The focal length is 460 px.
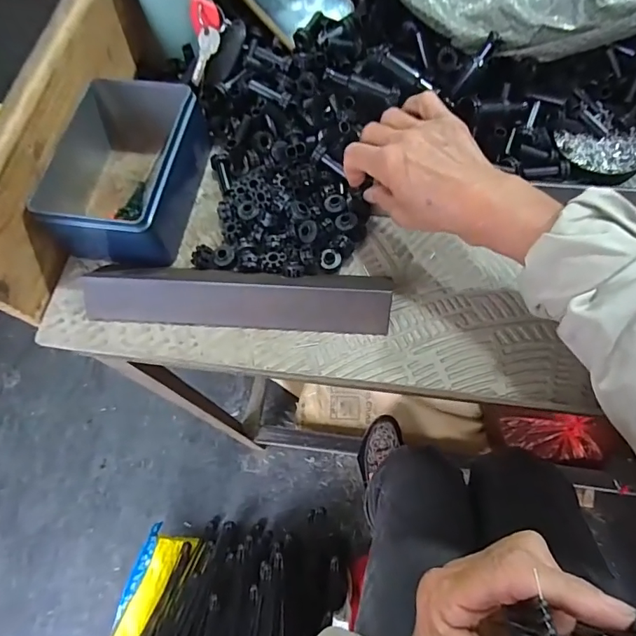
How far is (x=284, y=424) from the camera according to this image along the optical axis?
117.3 cm

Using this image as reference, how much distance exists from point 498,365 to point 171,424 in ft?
3.419

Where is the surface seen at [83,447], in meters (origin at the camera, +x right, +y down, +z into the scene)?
(-0.587, 0.327, 1.199)

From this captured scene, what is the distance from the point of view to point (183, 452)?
1158 mm

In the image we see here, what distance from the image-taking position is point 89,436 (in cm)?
120.8

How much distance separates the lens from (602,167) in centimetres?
40.5

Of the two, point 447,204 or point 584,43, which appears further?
point 584,43

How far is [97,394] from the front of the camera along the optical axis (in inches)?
48.59

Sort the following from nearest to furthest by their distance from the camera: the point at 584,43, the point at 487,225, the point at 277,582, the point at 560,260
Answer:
the point at 560,260 < the point at 487,225 < the point at 584,43 < the point at 277,582

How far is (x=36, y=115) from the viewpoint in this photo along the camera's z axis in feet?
1.187

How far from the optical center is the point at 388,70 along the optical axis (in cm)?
40.0

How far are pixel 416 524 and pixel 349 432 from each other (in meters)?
0.514

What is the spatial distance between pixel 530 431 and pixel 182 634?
831 mm

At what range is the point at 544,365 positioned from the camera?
338 mm

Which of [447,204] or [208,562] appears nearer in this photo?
[447,204]

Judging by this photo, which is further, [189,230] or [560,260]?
[189,230]

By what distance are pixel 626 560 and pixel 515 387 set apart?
0.895 m

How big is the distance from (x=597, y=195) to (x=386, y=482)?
40.7cm

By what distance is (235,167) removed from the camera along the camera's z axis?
0.429 meters

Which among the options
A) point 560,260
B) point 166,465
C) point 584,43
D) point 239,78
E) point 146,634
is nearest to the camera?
point 560,260

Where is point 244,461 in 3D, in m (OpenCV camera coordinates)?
(-0.177, 0.349, 1.133)

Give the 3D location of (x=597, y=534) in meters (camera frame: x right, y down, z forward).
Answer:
(0.607, 0.470, 0.966)

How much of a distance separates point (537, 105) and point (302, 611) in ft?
2.867
